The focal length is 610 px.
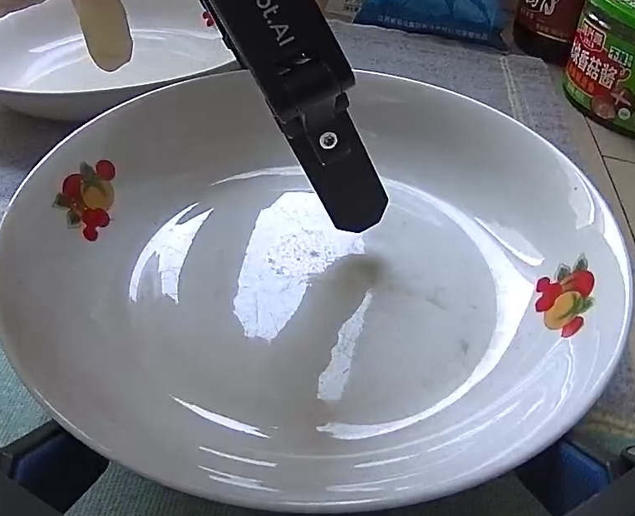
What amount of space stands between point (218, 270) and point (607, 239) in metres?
0.109

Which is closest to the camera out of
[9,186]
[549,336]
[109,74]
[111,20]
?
[549,336]

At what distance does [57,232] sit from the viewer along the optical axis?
0.531 feet

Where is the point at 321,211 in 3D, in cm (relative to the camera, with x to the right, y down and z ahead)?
(0.1, -1.5, 19.8)

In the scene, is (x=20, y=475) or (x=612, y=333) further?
(x=612, y=333)

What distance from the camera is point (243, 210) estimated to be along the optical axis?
0.198 meters

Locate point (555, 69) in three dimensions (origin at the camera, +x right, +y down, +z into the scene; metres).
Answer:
(0.176, -0.139, 0.421)

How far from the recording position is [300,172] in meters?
0.210

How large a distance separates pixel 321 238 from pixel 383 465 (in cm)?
8.1

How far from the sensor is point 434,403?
147mm

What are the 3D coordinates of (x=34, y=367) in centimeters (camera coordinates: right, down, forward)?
(-5.8, 2.2, 11.6)

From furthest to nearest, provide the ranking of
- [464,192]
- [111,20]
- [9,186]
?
[9,186] > [464,192] > [111,20]

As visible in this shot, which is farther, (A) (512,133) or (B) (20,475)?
(A) (512,133)

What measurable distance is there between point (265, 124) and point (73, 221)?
2.99 inches

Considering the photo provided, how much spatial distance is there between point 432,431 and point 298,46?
9.1 cm

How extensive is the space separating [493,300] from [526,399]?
0.145 feet

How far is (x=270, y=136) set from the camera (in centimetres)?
21.1

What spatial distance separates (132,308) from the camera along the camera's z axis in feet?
0.545

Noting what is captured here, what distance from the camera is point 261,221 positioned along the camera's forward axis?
19.5 centimetres

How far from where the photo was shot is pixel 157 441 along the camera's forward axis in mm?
124

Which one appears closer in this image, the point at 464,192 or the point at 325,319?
the point at 325,319

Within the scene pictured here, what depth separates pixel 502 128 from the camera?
195mm

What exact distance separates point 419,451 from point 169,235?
0.101 meters
